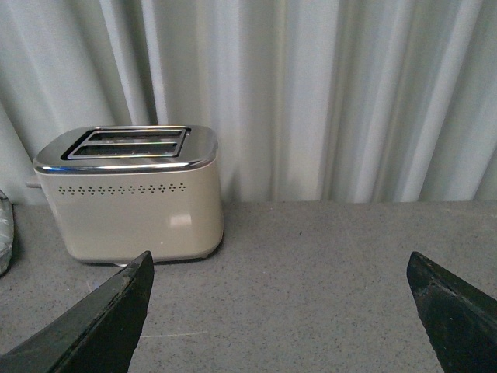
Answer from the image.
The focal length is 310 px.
[request] how far is the toaster seen at column 130, row 190 off the gripper centerline, left or right?
[reply] 17 centimeters left to line up with the toaster seen at column 130, row 190.
[request] Approach-axis distance from fingertips to the toaster seen at column 130, row 190, please.
[reply] Estimated 28 centimeters.
